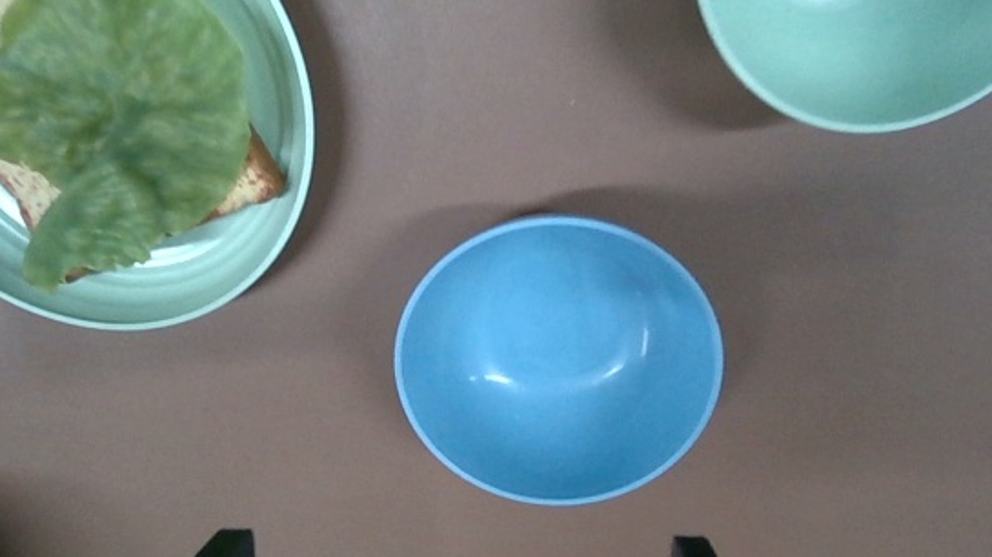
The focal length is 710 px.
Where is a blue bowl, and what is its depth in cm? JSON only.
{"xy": [561, 363], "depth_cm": 34.4}
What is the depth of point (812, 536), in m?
0.390
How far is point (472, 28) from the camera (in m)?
0.294
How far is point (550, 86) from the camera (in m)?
0.303
